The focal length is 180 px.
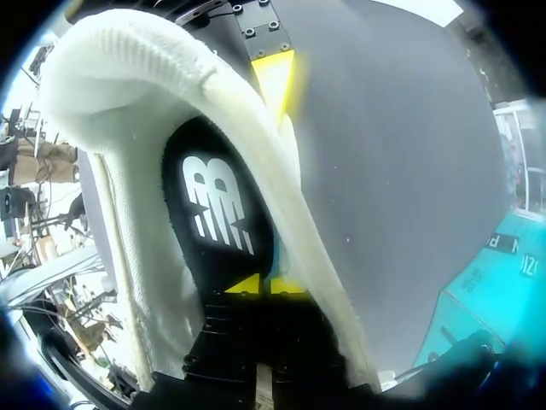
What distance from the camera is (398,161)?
11.2cm

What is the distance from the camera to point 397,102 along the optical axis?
0.342ft

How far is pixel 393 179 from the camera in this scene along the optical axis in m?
0.114

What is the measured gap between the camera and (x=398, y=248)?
0.397 feet

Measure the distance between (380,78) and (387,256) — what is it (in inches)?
6.08

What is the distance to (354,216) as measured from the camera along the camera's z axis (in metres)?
0.121

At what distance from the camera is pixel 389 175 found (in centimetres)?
11.4

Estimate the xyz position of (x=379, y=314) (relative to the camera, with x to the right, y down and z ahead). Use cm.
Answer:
(11.3, 10.8, 13.1)

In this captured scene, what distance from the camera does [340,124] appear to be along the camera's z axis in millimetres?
113

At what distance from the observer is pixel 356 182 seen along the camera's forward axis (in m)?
0.117

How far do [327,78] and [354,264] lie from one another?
148 mm

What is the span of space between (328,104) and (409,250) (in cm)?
14.1

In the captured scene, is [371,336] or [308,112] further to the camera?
[371,336]

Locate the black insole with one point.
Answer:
[217,214]

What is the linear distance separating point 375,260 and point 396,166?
7.8 centimetres

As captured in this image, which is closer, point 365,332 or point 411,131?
point 411,131

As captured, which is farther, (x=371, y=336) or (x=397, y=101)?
(x=371, y=336)

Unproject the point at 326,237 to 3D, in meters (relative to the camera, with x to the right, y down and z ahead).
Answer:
(0.043, 0.022, 0.124)
